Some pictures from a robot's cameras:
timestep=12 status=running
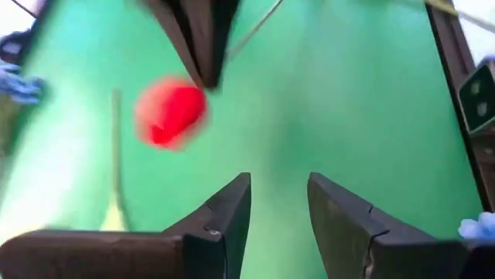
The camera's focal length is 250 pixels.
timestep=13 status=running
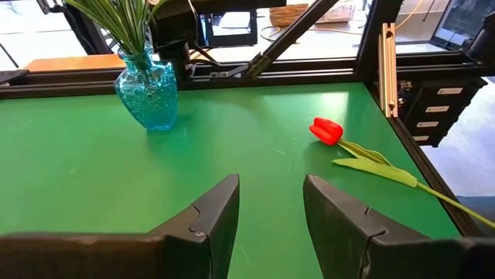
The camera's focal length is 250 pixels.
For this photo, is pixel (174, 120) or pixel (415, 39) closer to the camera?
pixel (174, 120)
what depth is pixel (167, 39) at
approximately 17 in
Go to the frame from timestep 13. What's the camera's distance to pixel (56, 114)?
approximately 18 in
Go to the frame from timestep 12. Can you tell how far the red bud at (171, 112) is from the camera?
approximately 5 in
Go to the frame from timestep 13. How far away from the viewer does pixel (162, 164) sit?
approximately 14 in
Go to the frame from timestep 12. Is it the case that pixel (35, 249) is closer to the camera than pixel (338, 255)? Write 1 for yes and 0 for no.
1
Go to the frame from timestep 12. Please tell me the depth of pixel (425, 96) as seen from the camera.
approximately 10 in
